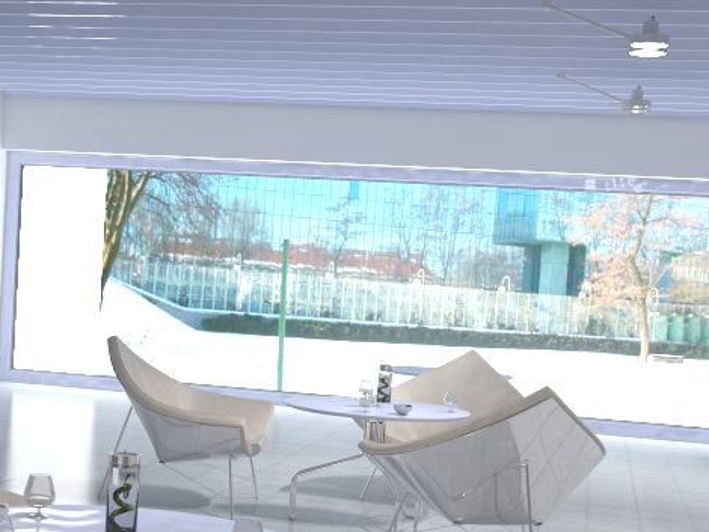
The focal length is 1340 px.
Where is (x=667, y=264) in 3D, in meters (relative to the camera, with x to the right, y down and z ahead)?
(2.75, 0.00, 12.11)

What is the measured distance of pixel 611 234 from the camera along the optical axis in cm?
1220

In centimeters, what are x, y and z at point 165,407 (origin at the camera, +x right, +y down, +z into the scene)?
(-81, 61, 567)

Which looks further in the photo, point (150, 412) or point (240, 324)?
point (240, 324)

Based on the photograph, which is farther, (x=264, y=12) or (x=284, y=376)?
(x=284, y=376)

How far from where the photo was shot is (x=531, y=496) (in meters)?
4.93

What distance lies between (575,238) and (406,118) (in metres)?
2.37

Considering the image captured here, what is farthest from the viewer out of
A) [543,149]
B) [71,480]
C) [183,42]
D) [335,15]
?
[543,149]

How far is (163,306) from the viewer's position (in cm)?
1292

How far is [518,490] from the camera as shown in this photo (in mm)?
4888

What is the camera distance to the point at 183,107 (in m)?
11.1

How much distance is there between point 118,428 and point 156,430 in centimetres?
304

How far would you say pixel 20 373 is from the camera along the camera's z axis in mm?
11429

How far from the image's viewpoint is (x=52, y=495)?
2791 mm

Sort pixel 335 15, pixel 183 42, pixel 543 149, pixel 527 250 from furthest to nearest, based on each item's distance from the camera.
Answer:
1. pixel 527 250
2. pixel 543 149
3. pixel 183 42
4. pixel 335 15

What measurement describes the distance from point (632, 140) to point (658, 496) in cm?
374

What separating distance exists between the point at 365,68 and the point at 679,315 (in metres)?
4.51

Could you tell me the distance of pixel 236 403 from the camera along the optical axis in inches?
254

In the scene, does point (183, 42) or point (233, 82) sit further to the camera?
point (233, 82)

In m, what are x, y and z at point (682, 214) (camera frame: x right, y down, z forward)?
(2.87, -0.43, 12.09)

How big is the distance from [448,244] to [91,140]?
135 inches

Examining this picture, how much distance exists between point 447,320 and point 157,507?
6.74 m

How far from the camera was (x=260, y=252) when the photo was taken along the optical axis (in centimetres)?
1276
